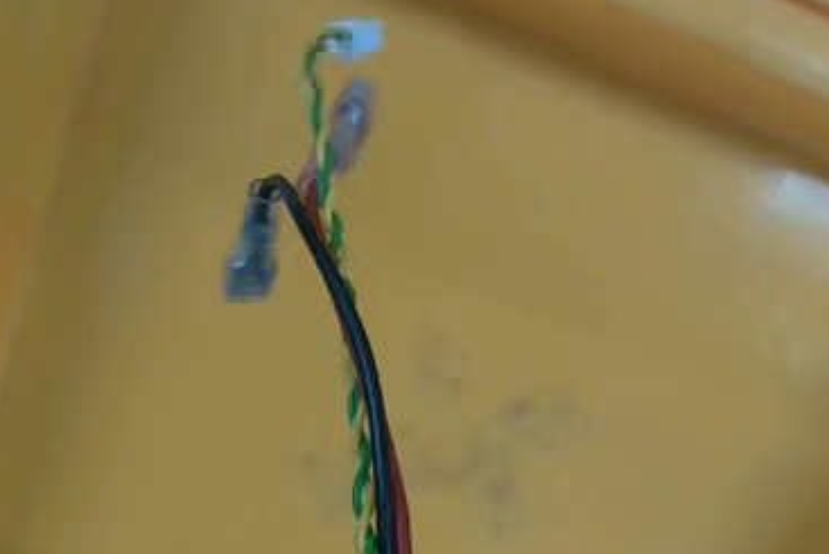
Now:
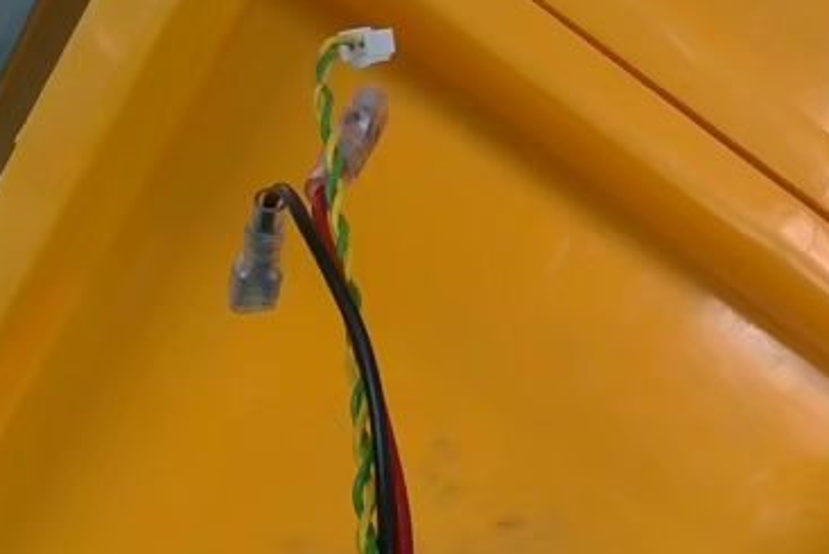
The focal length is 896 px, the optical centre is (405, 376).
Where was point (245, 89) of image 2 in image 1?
[146, 2]
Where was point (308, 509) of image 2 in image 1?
[308, 431]
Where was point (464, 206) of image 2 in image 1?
[400, 80]
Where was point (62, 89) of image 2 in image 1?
out of view
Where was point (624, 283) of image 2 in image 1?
[592, 129]
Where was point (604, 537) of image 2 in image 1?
[626, 409]
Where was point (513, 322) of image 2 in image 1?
[480, 194]
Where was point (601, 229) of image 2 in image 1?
[554, 74]
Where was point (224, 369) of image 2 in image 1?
[192, 300]
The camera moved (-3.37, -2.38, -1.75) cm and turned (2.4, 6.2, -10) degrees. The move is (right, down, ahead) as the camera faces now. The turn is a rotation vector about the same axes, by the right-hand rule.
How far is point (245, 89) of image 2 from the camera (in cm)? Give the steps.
Same point in image 1: (146, 2)
Lens distortion: small
Corrected for the turn = (146, 2) rotated by (-2.4, -6.2, 10) degrees = (111, -15)
Parallax in x = 111 - 245 = -134 px
Pixels from centre = 111 - 405 = -294 px
Depth = (focal length × move right - pixels from centre × move ahead) / parallax = (896 × (-3.37) - (-294) × (-1.75)) / (-134) = (-3019.52 - 514.5) / (-134) = -3534.02 / (-134) = 26.4 cm
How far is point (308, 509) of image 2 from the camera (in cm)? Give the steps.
Same point in image 1: (308, 431)
Lens distortion: small
Corrected for the turn = (308, 431) rotated by (-2.4, -6.2, 10) degrees = (197, 443)
Parallax in x = 197 - 308 = -111 px
Pixels from centre = 197 - 405 = -208 px
Depth = (focal length × move right - pixels from centre × move ahead) / parallax = (896 × (-3.37) - (-208) × (-1.75)) / (-111) = (-3019.52 - 364) / (-111) = -3383.52 / (-111) = 30.5 cm
